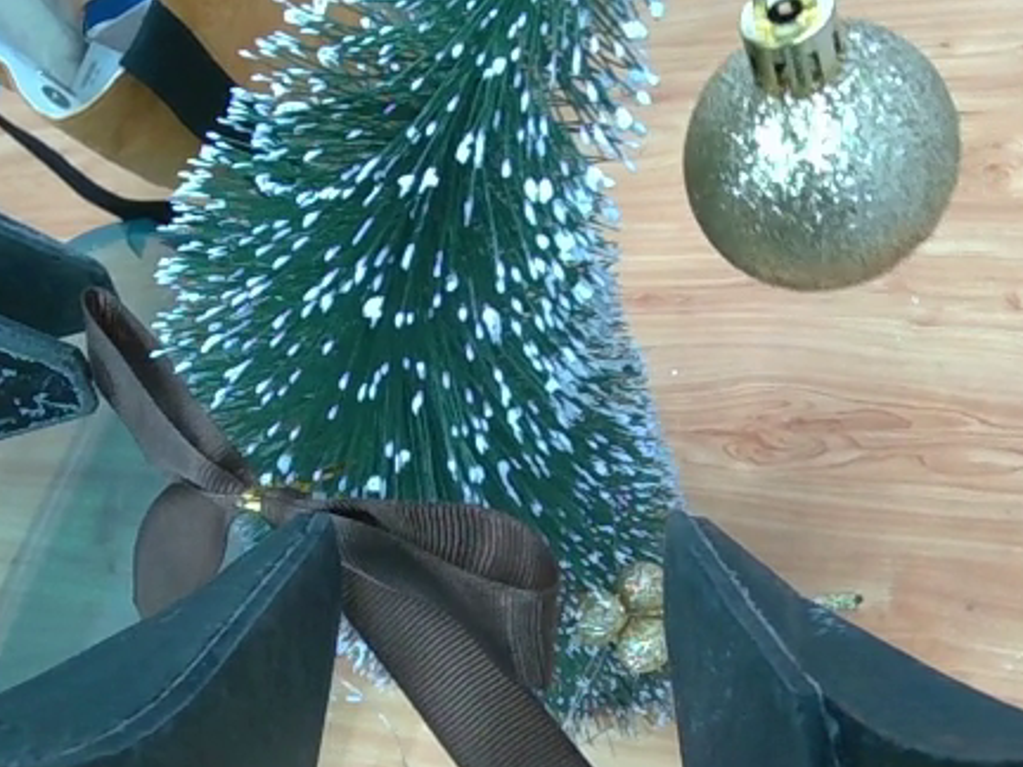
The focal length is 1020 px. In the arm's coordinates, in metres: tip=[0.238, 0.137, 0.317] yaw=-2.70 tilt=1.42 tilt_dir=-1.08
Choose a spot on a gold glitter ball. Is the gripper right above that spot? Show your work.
Gold glitter ball: pixel (631, 652)
Spot straight below the gripper: (458, 545)
Error right in the picture ≈ -0.001 m
Error up in the picture ≈ 0.018 m, ignoring height (the point only appears below the landing spot because of the viewpoint)
Picture right, in the arm's axes = (cos(yaw), sin(yaw)) = (cos(-2.70), sin(-2.70)) = (-0.904, -0.427)
Picture up, in the arm's axes = (-sin(yaw), cos(yaw)) = (0.427, -0.904)
Move = error right × picture right + error up × picture up = -0.001 × (-0.904, -0.427) + 0.018 × (0.427, -0.904) = (0.009, -0.016) m
Goal = tip + move = (0.238, 0.137) + (0.009, -0.016) = (0.247, 0.121) m
Distance to move = √(0.009² + (-0.016)²) = 0.018 m
Lined up (within 0.02 m)? 0.018 < 0.02, so yes
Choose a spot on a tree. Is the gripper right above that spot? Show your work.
Tree: pixel (394, 327)
Spot straight below the gripper: (458, 545)
Error right in the picture ≈ 0.002 m
Error up in the picture ≈ 0.019 m
Picture right, in the arm's axes = (cos(yaw), sin(yaw)) = (cos(-2.70), sin(-2.70)) = (-0.904, -0.427)
Picture up, in the arm's axes = (-sin(yaw), cos(yaw)) = (0.427, -0.904)
Move = error right × picture right + error up × picture up = 0.002 × (-0.904, -0.427) + 0.019 × (0.427, -0.904) = (0.006, -0.018) m
Goal = tip + move = (0.238, 0.137) + (0.006, -0.018) = (0.244, 0.119) m
Distance to move = √(0.006² + (-0.018)²) = 0.019 m
Lined up (within 0.02 m)? 0.019 < 0.02, so yes
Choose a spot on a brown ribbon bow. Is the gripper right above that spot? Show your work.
Brown ribbon bow: pixel (448, 571)
Spot straight below the gripper: (458, 545)
Error right in the picture ≈ 0.000 m
Error up in the picture ≈ -0.005 m
Picture right, in the arm's axes = (cos(yaw), sin(yaw)) = (cos(-2.70), sin(-2.70)) = (-0.904, -0.427)
Picture up, in the arm's axes = (-sin(yaw), cos(yaw)) = (0.427, -0.904)
Move = error right × picture right + error up × picture up = 0.000 × (-0.904, -0.427) + (-0.005) × (0.427, -0.904) = (-0.002, 0.005) m
Goal = tip + move = (0.238, 0.137) + (-0.002, 0.005) = (0.236, 0.142) m
Distance to move = √((-0.002)² + 0.005²) = 0.005 m
Lined up (within 0.02 m)? 0.005 < 0.02, so yes
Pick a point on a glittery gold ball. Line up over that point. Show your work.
Glittery gold ball: pixel (820, 173)
Spot straight below the gripper: (458, 545)
Error right in the picture ≈ 0.059 m
Error up in the picture ≈ 0.034 m
Picture right, in the arm's axes = (cos(yaw), sin(yaw)) = (cos(-2.70), sin(-2.70)) = (-0.904, -0.427)
Picture up, in the arm's axes = (-sin(yaw), cos(yaw)) = (0.427, -0.904)
Move = error right × picture right + error up × picture up = 0.059 × (-0.904, -0.427) + 0.034 × (0.427, -0.904) = (-0.039, -0.056) m
Goal = tip + move = (0.238, 0.137) + (-0.039, -0.056) = (0.199, 0.081) m
Distance to move = √((-0.039)² + (-0.056)²) = 0.068 m
Already lined up (within 0.02 m)? 0.068 ≥ 0.02, so no
